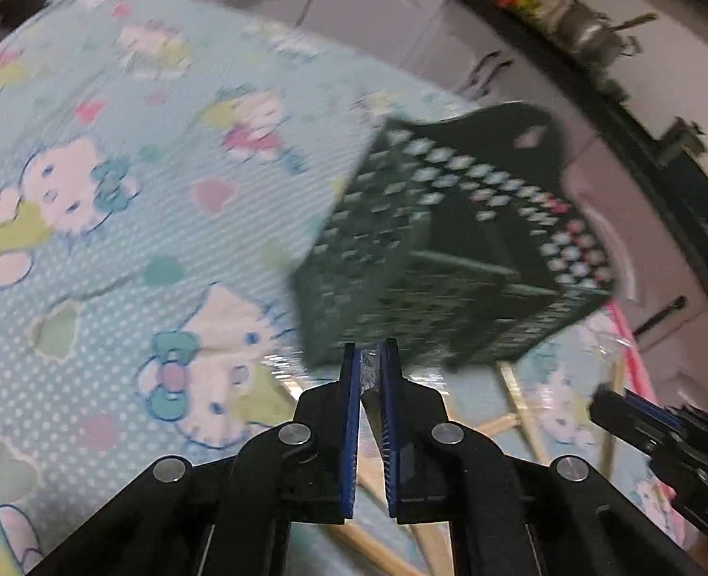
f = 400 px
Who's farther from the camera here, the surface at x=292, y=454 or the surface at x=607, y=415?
the surface at x=607, y=415
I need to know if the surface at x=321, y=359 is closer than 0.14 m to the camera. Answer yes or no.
no
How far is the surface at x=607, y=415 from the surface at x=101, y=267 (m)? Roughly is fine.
about 0.27 m
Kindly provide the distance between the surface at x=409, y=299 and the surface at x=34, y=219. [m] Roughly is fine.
about 0.21 m
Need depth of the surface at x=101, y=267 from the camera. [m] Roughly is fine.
about 0.19 m
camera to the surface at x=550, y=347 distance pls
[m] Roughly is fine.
about 0.35 m
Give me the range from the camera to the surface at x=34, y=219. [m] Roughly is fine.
about 0.18 m
